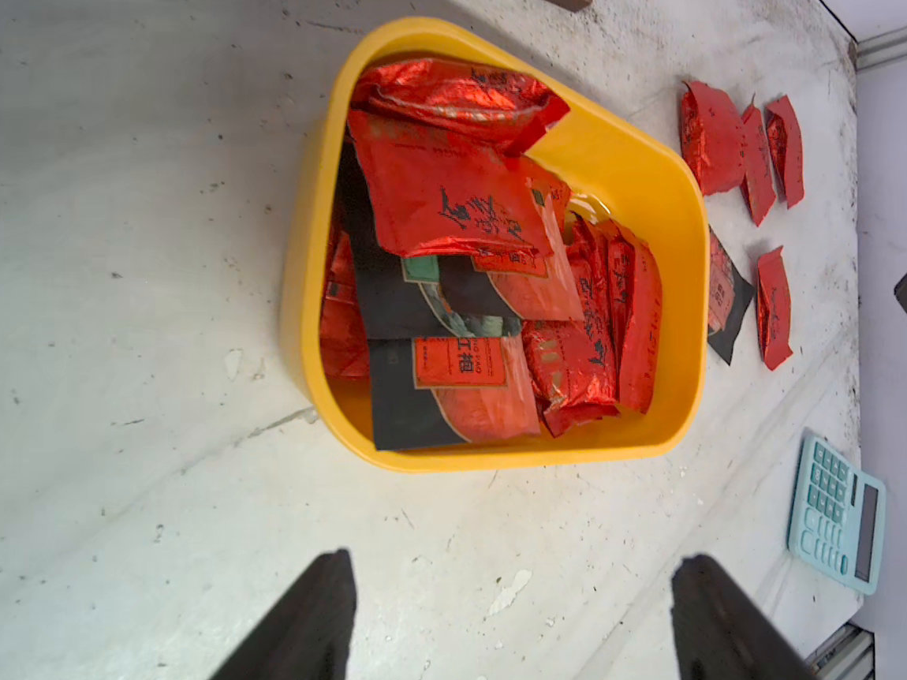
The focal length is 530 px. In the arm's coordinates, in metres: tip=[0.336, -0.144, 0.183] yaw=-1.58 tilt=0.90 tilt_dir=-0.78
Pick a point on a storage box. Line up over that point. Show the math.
Storage box: at (309, 244)
Spot straight below the gripper: (255, 456)
Error right in the image ≈ -0.006 m (measured parallel to the ground, though from here the point appears right of the landing spot)
Error up in the image ≈ 0.072 m
Image right, in the arm's axes = (cos(yaw), sin(yaw)) = (cos(-1.58), sin(-1.58)) = (-0.009, -1.000)
Image up, in the arm's axes = (-sin(yaw), cos(yaw)) = (1.000, -0.009)
Move = error right × image right + error up × image up = -0.006 × (-0.009, -1.000) + 0.072 × (1.000, -0.009) = (0.072, 0.005) m
Goal = tip + move = (0.336, -0.144) + (0.072, 0.005) = (0.408, -0.139) m
Distance to move = √(0.072² + 0.005²) = 0.072 m
Lined up before the move (within 0.02 m)? 0.072 ≥ 0.02, so no
